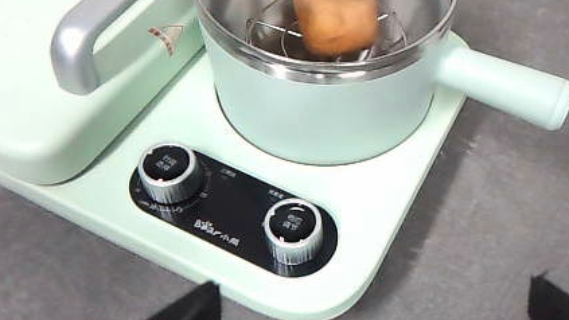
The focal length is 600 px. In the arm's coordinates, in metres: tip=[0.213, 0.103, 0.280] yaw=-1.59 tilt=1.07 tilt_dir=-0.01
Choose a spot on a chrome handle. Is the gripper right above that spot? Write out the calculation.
Chrome handle: at (109, 10)
Going straight down, the gripper lands: below the picture
Offset right in the picture ≈ -0.157 m
Offset up in the picture ≈ 0.237 m
Picture right, in the arm's axes = (cos(yaw), sin(yaw)) = (cos(-1.59), sin(-1.59)) = (-0.019, -1.000)
Picture up, in the arm's axes = (-sin(yaw), cos(yaw)) = (1.000, -0.019)
Move = offset right × picture right + offset up × picture up = -0.157 × (-0.019, -1.000) + 0.237 × (1.000, -0.019) = (0.240, 0.152) m
Goal = tip + move = (0.213, 0.103) + (0.240, 0.152) = (0.453, 0.255) m
Distance to move = √(0.240² + 0.152²) = 0.284 m
Lined up (within 0.02 m)? 0.284 ≥ 0.02, so no
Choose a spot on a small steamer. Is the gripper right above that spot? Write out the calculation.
Small steamer: at (316, 109)
Going straight down, the gripper lands: below the picture
Offset right in the picture ≈ -0.033 m
Offset up in the picture ≈ 0.183 m
Picture right, in the arm's axes = (cos(yaw), sin(yaw)) = (cos(-1.59), sin(-1.59)) = (-0.019, -1.000)
Picture up, in the arm's axes = (-sin(yaw), cos(yaw)) = (1.000, -0.019)
Move = offset right × picture right + offset up × picture up = -0.033 × (-0.019, -1.000) + 0.183 × (1.000, -0.019) = (0.184, 0.030) m
Goal = tip + move = (0.213, 0.103) + (0.184, 0.030) = (0.397, 0.133) m
Distance to move = √(0.184² + 0.030²) = 0.186 m
Lined up (within 0.02 m)? 0.186 ≥ 0.02, so no
